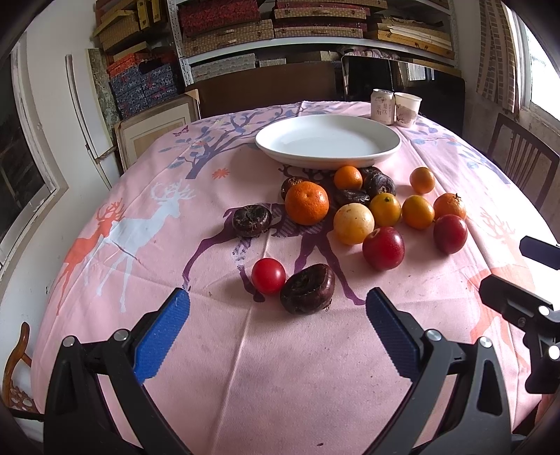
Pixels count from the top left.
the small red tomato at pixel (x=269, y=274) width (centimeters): 2.8
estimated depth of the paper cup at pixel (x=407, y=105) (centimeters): 38.7
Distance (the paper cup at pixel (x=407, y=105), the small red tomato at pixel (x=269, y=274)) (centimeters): 51.5
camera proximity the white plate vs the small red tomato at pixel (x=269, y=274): small red tomato
